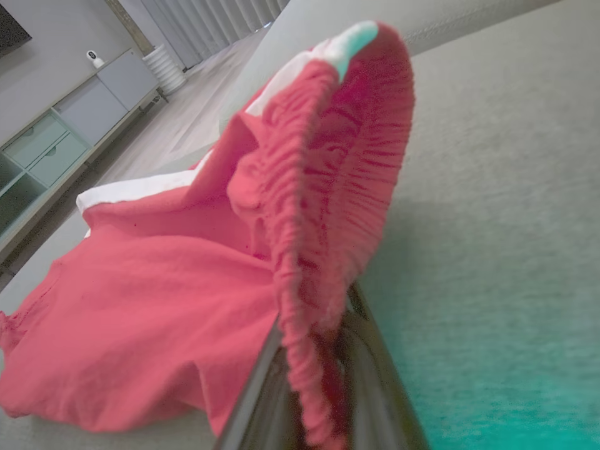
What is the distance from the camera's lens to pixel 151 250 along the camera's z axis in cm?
16.3

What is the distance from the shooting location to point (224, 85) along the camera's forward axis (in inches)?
92.50

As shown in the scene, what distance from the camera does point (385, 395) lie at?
0.186 feet

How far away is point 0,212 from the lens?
1.755 m

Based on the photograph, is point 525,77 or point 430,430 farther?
point 525,77

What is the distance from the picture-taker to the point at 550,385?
0.068 m

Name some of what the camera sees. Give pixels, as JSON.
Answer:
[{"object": "gathered waistband", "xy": [321, 188]}]

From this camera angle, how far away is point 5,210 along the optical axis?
5.840 ft

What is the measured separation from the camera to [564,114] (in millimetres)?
120

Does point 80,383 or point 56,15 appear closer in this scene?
point 80,383

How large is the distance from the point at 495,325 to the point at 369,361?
0.046 meters

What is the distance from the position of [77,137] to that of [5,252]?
869mm

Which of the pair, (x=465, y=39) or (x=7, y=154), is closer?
(x=465, y=39)

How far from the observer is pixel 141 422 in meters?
0.118

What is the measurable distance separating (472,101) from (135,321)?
19.5cm

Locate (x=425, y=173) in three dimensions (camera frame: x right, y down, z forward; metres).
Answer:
(0.056, -0.023, 0.136)

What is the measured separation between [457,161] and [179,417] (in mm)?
157

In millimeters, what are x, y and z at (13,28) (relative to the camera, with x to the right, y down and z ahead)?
(-1915, -1316, 2161)
